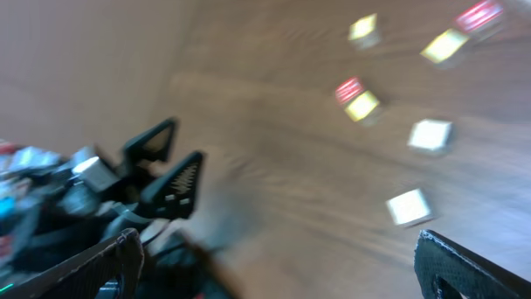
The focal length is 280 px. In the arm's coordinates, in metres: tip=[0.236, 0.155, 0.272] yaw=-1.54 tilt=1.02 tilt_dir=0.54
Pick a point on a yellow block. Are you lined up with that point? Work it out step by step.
Yellow block: at (443, 46)
Where the gripper would land if lowered vertically: (443, 258)
Offset right in the picture ~ 0.052 m
Offset up in the picture ~ 0.235 m
Picture right, in the arm's axes = (cos(yaw), sin(yaw)) = (cos(-1.54), sin(-1.54)) = (0.031, -1.000)
Picture up, in the arm's axes = (-sin(yaw), cos(yaw)) = (1.000, 0.031)
Move = offset right * picture right + offset up * picture up = 0.052 * (0.031, -1.000) + 0.235 * (1.000, 0.031) = (0.237, -0.045) m
Goal = tip + move = (0.236, 0.155) + (0.237, -0.045) = (0.473, 0.110) m
Distance to move = sqrt(0.237**2 + (-0.045)**2) = 0.241 m
Lined up (within 0.02 m)? 0.241 >= 0.02, so no
